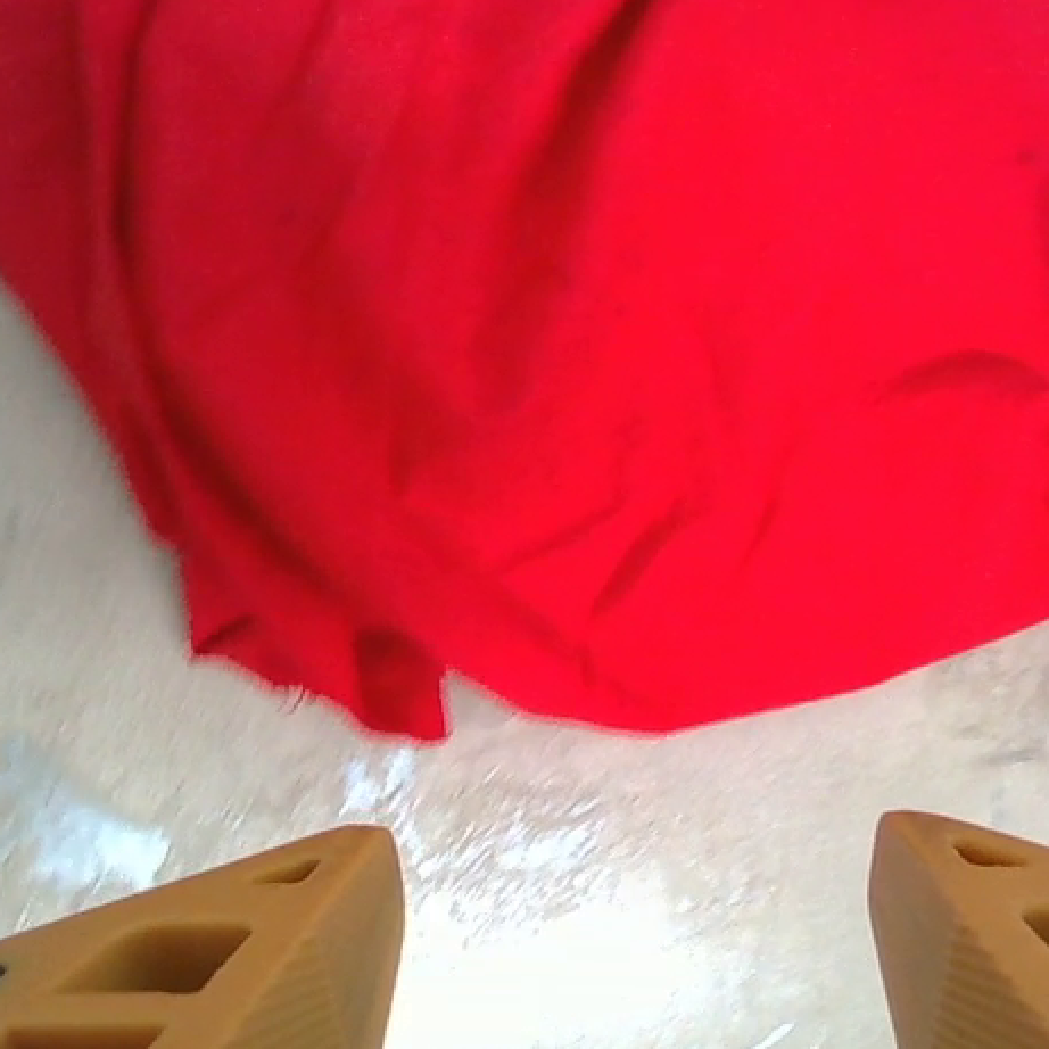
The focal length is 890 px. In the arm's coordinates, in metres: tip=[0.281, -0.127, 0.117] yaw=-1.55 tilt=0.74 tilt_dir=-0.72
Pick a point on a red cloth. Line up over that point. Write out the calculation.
Red cloth: pixel (672, 358)
Spot straight below the gripper: (377, 735)
Offset right in the image ≈ 0.066 m
Offset up in the image ≈ 0.083 m
Image right, in the arm's axes = (cos(yaw), sin(yaw)) = (cos(-1.55), sin(-1.55)) = (0.021, -1.000)
Image up, in the arm's axes = (-sin(yaw), cos(yaw)) = (1.000, 0.021)
Move = offset right · image right + offset up · image up = 0.066 · (0.021, -1.000) + 0.083 · (1.000, 0.021) = (0.084, -0.064) m
Target = tip + move = (0.281, -0.127) + (0.084, -0.064) = (0.365, -0.191) m
Length of the move = √(0.084² + (-0.064)²) = 0.106 m
Lined up already (within 0.02 m)? 0.106 ≥ 0.02, so no
